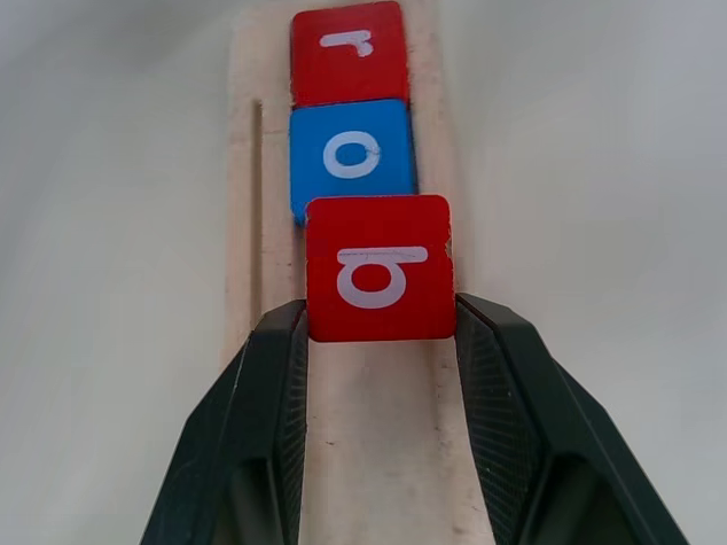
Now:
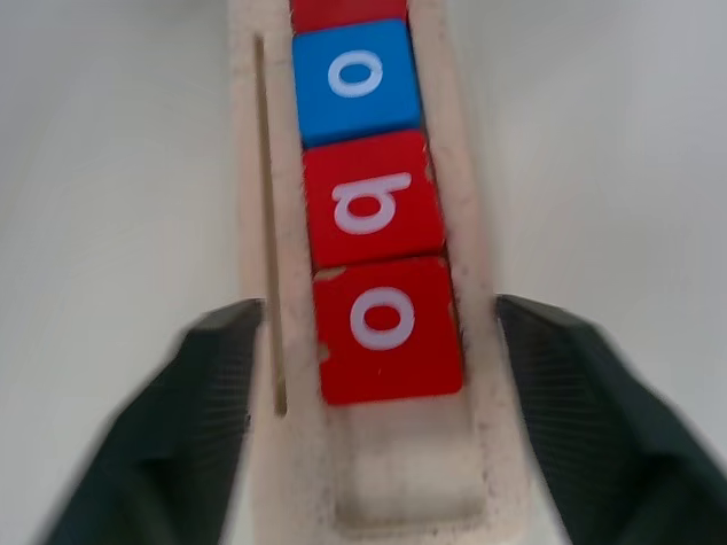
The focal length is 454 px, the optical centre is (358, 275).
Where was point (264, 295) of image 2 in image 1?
hidden
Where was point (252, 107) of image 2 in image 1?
[238, 182]
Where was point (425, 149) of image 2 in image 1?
moved
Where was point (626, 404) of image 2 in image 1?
on the gripper
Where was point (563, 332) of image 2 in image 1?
on the gripper
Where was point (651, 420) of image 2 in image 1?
on the gripper
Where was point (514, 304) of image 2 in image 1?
on the gripper
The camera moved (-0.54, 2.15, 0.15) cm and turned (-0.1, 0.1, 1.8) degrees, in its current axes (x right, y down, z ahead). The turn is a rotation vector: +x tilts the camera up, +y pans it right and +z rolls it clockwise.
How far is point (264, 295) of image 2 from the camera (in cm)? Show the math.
Same point in image 1: hidden, so can't triangulate
Depth ≈ 11.2 cm
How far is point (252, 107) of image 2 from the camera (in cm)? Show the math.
Same point in image 1: (238, 182)
Lens distortion: small
Without the rotation = (238, 182) rotated by (0.1, -0.1, -1.8) degrees = (234, 185)
Parallax in y = 185 − 107 = 78 px
Pixels from centre = 185 − 275 = -90 px
Depth = (focal length × move down − pixels from centre × move ahead) ÷ parallax = (454 × 2.15 − (-90) × 0.15) ÷ 78 = (976.1 − (-13.5)) ÷ 78 = 989.6 ÷ 78 = 12.7 cm
